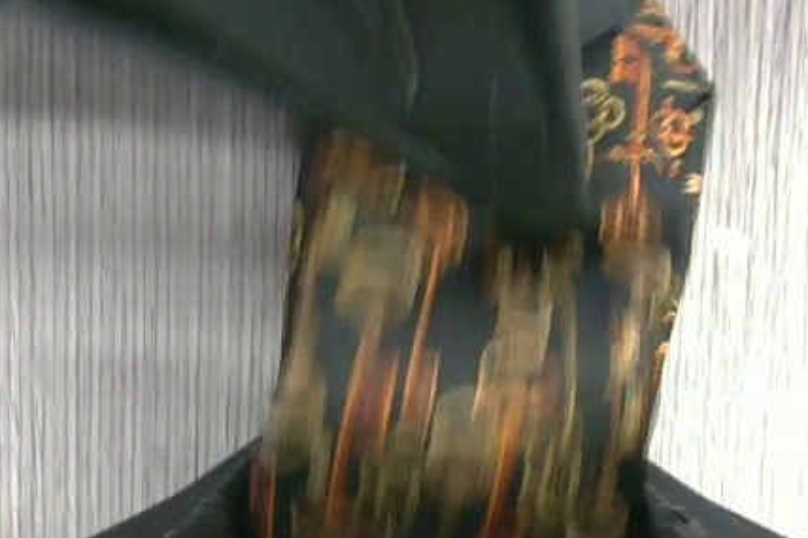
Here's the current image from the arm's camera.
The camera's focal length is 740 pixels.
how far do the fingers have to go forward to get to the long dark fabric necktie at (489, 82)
1.0 cm
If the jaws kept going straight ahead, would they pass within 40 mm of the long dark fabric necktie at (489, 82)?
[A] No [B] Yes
A
